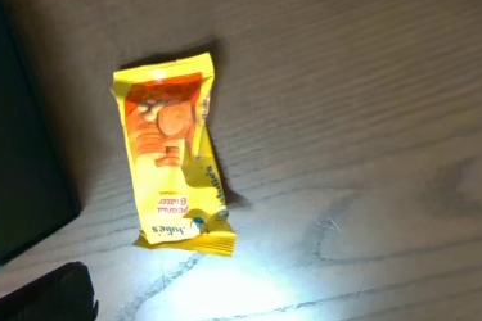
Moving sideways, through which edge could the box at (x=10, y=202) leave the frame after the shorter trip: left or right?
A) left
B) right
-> A
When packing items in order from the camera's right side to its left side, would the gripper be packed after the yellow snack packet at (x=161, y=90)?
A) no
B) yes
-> A
